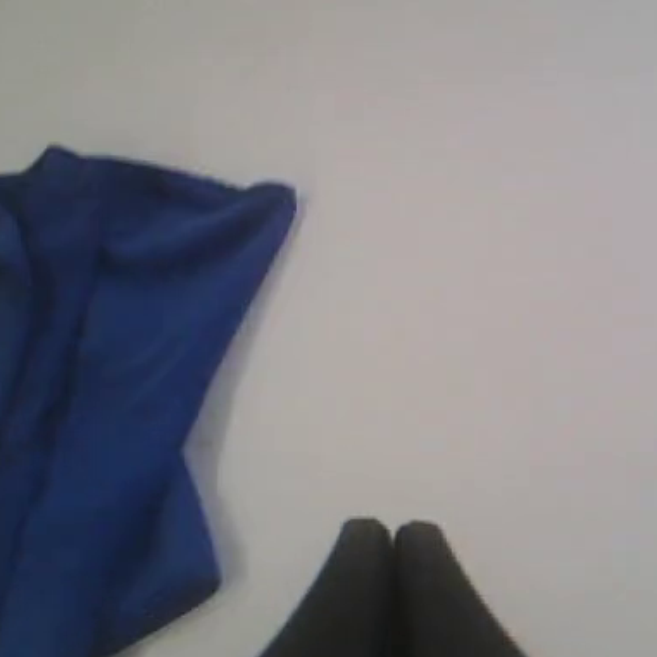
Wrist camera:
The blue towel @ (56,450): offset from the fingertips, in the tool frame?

left by 149 millimeters, then down by 103 millimeters, then forward by 252 millimeters

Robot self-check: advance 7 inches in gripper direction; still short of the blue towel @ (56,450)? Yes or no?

yes

